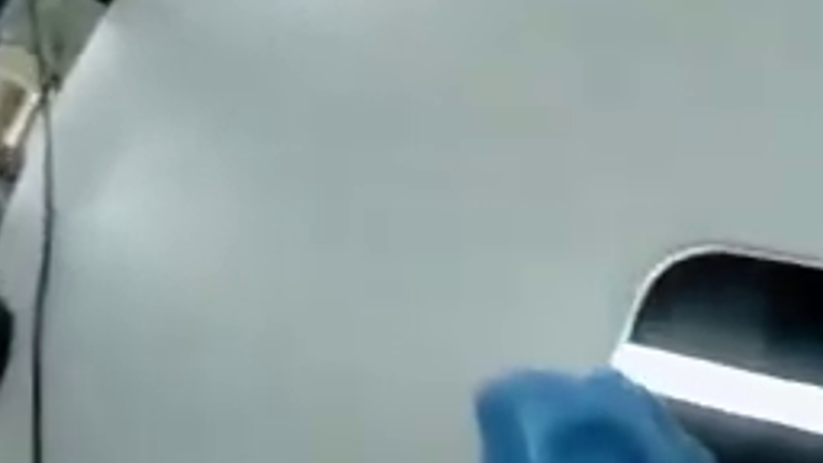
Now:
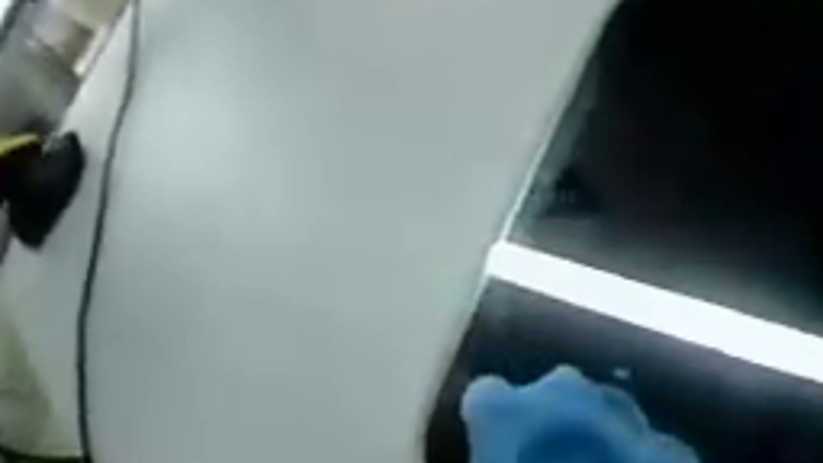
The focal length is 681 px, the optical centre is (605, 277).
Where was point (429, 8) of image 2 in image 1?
[395, 209]
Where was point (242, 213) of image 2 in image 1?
[202, 460]
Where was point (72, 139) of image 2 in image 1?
out of view
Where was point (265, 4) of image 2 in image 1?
[190, 159]
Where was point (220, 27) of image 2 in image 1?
[142, 178]
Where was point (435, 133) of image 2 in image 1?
[432, 410]
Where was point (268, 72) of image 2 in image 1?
[204, 263]
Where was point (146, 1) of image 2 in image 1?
[63, 115]
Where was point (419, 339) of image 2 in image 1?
out of view
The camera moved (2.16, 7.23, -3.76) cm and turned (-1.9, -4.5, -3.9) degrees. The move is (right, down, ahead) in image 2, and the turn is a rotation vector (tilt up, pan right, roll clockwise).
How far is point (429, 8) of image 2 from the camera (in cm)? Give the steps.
In image 1: (395, 209)
Lens distortion: too large to triangulate
Estimated depth ≈ 24.0 cm
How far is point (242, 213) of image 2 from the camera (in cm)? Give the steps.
In image 1: (202, 460)
Lens distortion: too large to triangulate
Estimated depth ≈ 24.5 cm
